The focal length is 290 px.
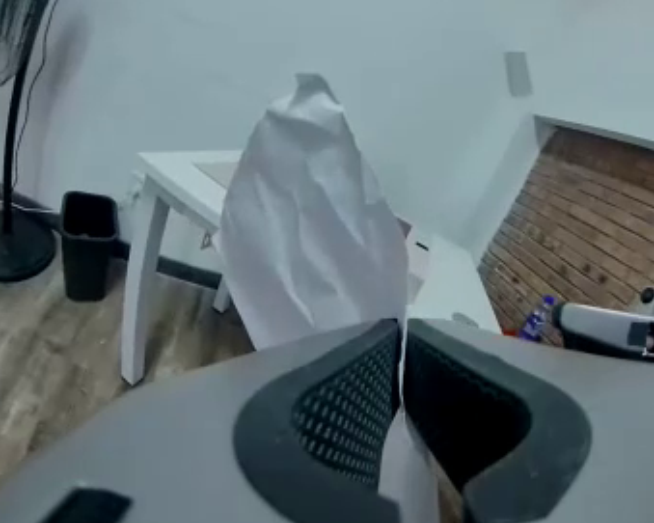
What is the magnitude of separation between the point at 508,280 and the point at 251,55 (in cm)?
143.0

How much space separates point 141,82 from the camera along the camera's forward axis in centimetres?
87.6

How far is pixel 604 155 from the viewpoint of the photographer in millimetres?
781

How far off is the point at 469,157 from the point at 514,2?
31.67 inches

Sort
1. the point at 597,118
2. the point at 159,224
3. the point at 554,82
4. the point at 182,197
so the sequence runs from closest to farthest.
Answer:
1. the point at 182,197
2. the point at 159,224
3. the point at 597,118
4. the point at 554,82

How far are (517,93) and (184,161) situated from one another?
4.592 feet

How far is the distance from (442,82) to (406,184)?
49.3 centimetres

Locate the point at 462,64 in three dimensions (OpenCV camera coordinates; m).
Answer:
(0.562, -0.835, 0.960)

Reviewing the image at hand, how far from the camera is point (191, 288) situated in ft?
4.416

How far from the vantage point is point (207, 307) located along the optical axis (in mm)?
1298

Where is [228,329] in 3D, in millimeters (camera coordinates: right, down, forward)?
(-408, 287, 1259)

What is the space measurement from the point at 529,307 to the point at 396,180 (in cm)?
81.3

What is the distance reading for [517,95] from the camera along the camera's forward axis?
102.4 cm

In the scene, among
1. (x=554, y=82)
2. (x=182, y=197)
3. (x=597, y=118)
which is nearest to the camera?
(x=182, y=197)

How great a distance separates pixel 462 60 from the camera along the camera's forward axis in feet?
3.113

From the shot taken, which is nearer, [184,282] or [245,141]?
[245,141]

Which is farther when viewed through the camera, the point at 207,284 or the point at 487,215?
the point at 207,284

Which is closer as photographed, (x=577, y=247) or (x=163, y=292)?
(x=577, y=247)

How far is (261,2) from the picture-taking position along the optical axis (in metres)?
0.771

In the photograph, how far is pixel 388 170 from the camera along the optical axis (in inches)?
47.22

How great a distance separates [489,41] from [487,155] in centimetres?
54.9

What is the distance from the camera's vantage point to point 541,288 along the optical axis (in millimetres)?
1030

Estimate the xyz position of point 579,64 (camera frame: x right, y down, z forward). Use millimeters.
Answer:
(1081, -806, 753)
